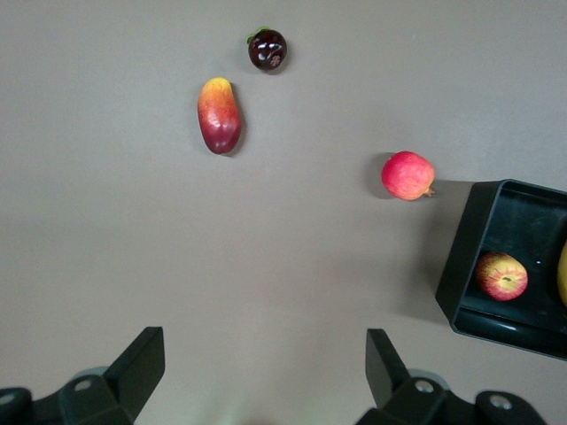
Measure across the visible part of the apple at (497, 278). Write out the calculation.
Actual size ~ 6.8 cm
Edges: (485, 292), (516, 260)
Size in the image = sqrt((516 - 485)**2 + (292 - 260)**2) = 45 px
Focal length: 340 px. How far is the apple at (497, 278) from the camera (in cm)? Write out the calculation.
Distance from the camera = focal length * actual size / size in the image = 340 * 6.8 / 45 = 51.4 cm
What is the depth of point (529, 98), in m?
0.552
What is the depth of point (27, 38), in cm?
59.9
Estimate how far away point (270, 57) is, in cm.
53.0
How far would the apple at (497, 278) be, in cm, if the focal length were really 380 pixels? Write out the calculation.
Distance from the camera = focal length * actual size / size in the image = 380 * 6.8 / 45 = 57.4 cm
